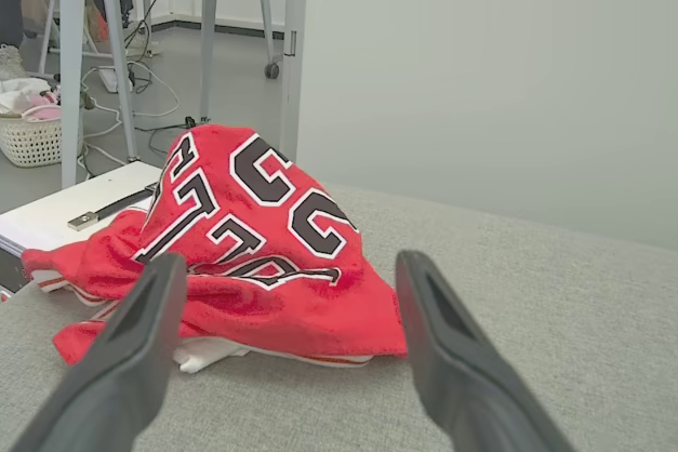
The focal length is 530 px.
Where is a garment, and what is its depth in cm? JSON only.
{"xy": [291, 297], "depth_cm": 26.3}
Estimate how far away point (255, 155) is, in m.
0.315
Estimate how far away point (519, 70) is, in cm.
62.6
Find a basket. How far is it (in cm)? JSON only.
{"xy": [31, 138], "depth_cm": 136.7}
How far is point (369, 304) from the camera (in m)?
0.293
